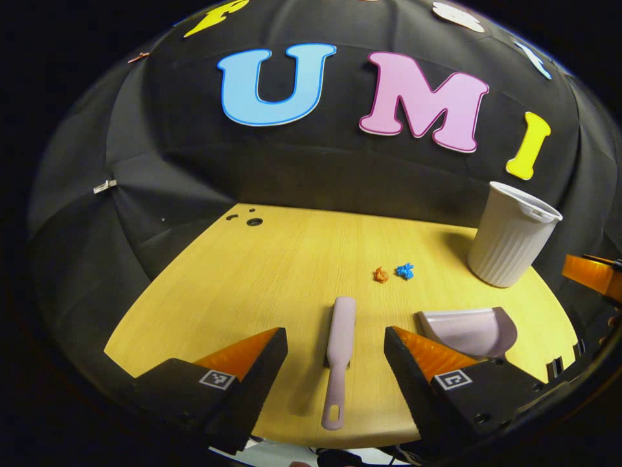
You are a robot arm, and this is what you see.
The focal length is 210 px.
Operator: Between point column 321, row 203 and point column 413, row 126, what's closest to the camera?
Robot: Point column 413, row 126
Operator: Estimate the camera's range to point column 246, row 255.
Robot: 0.493 m
Operator: What's the distance from my viewpoint to point column 324, row 355?
Robot: 0.266 m
Operator: How much distance separates the camera from point column 469, row 373?
Robot: 0.055 m
Operator: How far away from the viewer does point column 350, row 317 sit?
Robot: 0.276 m
Operator: From this vantage point, how far off is point column 462, row 349?
Robot: 0.229 m
